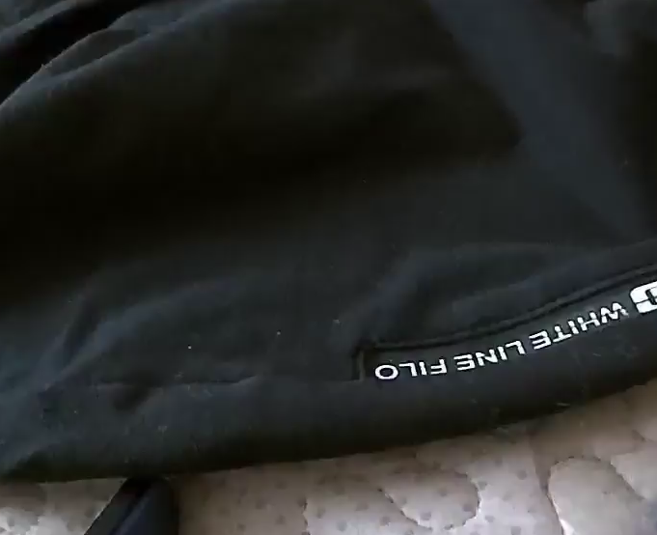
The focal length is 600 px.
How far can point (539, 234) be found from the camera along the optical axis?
0.454ft

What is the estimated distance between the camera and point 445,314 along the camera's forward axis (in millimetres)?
126

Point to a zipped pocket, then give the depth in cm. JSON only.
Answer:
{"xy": [615, 319], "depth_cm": 11.1}

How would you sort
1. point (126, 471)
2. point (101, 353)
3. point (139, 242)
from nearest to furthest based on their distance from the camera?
point (126, 471)
point (101, 353)
point (139, 242)

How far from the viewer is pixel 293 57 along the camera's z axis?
0.519ft

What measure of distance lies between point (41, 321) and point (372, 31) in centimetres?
12.3

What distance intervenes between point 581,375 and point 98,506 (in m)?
0.104

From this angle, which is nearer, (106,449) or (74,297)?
(106,449)

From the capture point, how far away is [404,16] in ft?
0.572

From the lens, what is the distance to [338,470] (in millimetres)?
114

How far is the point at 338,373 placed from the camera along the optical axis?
0.118 metres

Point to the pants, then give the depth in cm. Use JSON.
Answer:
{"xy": [239, 174], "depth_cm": 15.2}

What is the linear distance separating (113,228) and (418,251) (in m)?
0.078

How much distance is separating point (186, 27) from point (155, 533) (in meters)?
0.128

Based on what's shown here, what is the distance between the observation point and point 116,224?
0.485 ft

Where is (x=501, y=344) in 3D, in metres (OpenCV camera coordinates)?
(0.035, 0.016, 0.117)

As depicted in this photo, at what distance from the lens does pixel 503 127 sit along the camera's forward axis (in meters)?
0.161

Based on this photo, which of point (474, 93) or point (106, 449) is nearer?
point (106, 449)

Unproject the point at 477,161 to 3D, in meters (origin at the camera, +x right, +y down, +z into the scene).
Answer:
(0.040, -0.029, 0.156)
